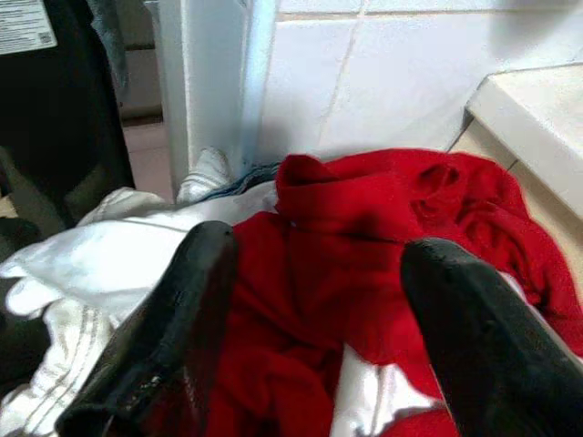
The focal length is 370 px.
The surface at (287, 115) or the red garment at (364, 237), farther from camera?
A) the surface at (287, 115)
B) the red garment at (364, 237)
A)
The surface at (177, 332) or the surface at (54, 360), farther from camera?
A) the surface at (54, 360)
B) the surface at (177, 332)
A)
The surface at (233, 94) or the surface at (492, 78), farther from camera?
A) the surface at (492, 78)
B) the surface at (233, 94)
A)
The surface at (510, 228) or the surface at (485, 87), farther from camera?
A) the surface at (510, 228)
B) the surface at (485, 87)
B)
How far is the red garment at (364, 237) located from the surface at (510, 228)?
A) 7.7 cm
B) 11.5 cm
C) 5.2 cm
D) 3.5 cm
B)
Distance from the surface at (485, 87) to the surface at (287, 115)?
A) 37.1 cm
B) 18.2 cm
B)
